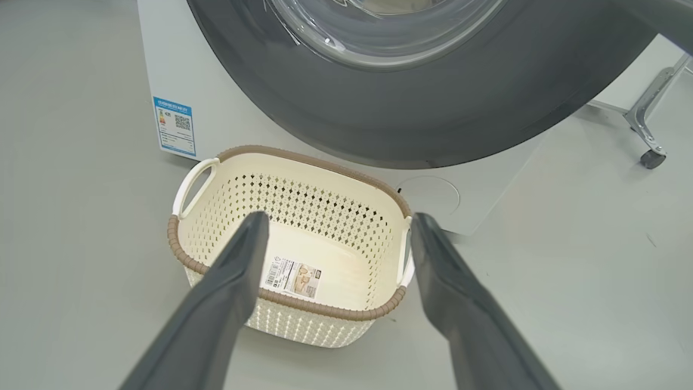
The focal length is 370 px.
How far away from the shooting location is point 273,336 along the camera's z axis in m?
0.48

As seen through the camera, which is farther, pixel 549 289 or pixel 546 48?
pixel 549 289

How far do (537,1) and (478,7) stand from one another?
6.2 cm

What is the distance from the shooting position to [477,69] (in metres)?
0.40

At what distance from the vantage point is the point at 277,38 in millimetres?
439

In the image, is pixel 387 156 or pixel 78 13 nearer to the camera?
pixel 387 156

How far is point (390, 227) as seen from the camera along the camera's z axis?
0.52m

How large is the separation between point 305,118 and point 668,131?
135.8 cm

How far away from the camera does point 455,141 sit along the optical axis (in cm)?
44.8

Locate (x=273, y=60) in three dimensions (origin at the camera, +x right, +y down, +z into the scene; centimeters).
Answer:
(-9.2, -16.9, 45.1)

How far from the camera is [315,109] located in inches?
18.72

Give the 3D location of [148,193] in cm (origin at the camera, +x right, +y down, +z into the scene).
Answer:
(-32.3, -0.3, 58.9)

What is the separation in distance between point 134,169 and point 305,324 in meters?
0.42

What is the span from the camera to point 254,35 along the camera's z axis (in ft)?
1.43

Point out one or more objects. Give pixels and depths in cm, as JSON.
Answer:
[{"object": "blue sticker", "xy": [176, 125], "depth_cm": 57.6}, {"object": "basket", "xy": [299, 237], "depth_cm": 58.9}, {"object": "white washing machine", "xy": [202, 79], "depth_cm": 50.8}, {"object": "washing machine door", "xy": [458, 94], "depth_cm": 42.2}]

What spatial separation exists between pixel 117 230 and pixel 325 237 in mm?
308

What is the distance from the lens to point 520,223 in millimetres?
742

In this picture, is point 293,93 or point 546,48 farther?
point 293,93
